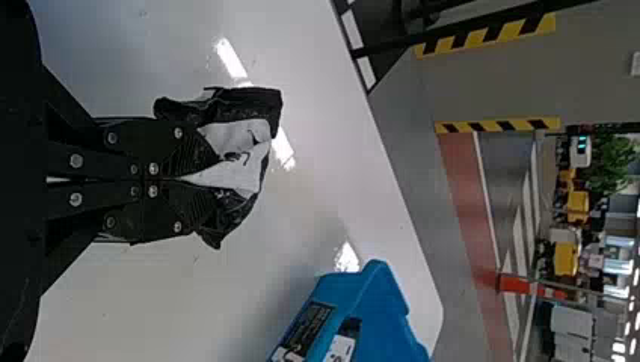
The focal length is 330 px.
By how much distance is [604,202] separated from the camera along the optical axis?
795.3 centimetres

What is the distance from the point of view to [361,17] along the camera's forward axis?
1741mm

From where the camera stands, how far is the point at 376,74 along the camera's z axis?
1.867 meters

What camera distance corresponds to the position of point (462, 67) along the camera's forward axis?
211.6cm

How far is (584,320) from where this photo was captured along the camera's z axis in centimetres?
657.9

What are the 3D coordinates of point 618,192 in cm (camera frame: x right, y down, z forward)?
(721.0, 30.3, 783.5)

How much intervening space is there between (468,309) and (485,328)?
89.0 centimetres

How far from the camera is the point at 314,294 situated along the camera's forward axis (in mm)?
362

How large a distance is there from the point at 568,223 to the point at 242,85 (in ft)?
32.828

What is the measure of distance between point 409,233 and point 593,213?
32.789 feet

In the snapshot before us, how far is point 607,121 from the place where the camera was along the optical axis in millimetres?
1872

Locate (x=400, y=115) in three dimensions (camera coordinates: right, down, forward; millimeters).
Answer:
(518, -417, 2105)

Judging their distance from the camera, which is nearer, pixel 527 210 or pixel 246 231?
pixel 246 231

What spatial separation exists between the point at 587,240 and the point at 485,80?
825.3 centimetres

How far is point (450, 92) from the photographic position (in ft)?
7.444

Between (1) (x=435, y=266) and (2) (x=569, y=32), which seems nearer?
(2) (x=569, y=32)

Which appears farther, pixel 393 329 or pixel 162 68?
pixel 393 329

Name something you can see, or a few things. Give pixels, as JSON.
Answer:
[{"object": "black packet", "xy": [257, 104]}]
